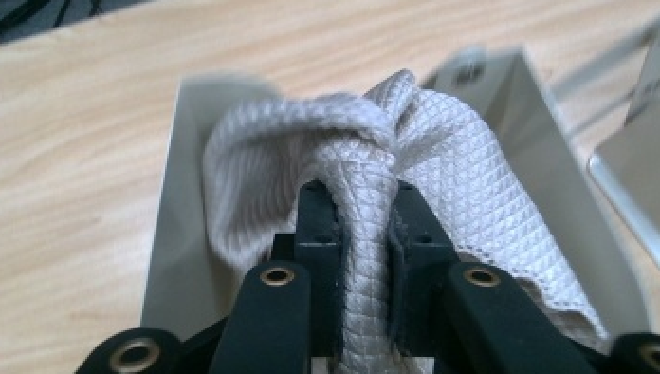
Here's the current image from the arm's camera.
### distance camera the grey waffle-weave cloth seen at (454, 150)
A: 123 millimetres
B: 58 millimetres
A: 123 millimetres

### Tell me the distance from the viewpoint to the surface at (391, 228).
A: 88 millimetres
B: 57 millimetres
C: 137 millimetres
A: 88 millimetres

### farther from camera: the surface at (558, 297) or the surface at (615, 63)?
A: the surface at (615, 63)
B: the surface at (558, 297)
A: the surface at (615, 63)

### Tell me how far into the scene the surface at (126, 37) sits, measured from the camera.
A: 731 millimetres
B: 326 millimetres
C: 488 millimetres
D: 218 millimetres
B: 326 millimetres

